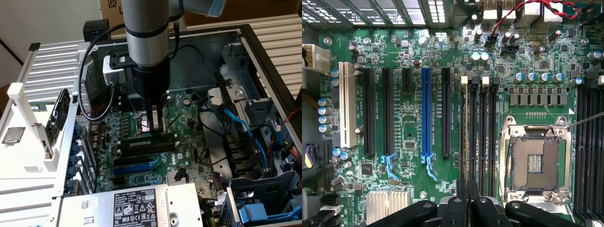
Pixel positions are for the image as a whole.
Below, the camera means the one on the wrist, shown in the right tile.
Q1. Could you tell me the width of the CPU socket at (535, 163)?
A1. 78 mm

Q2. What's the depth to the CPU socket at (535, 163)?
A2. 200 mm

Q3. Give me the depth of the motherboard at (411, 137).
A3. 201 mm

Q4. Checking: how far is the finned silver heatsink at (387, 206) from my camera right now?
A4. 198 mm

